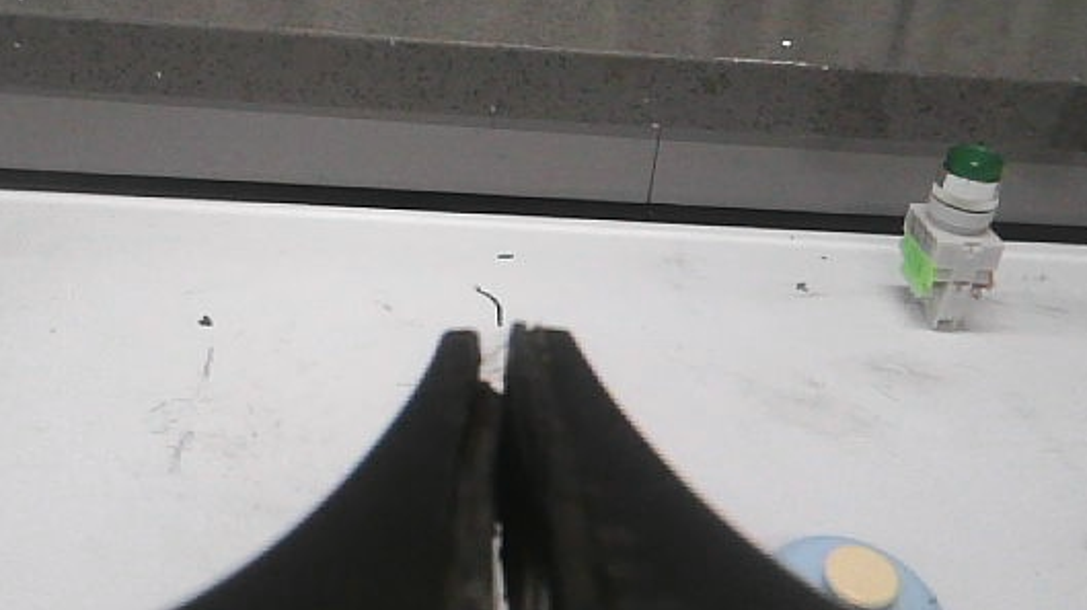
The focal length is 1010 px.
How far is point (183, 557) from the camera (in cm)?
31.9
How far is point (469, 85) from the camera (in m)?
0.51
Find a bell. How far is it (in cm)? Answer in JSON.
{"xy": [870, 598], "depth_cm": 28.1}
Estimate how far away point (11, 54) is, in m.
0.50
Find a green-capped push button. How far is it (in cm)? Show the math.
Position in the image: (956, 233)
Edge pixels: (951, 148), (951, 327)
Size in the image = 327 - 148 = 179 px
True size ~ 8.4 cm
Depth = focal length * true size / size in the image = 1010 * 8.4 / 179 = 47.4 cm
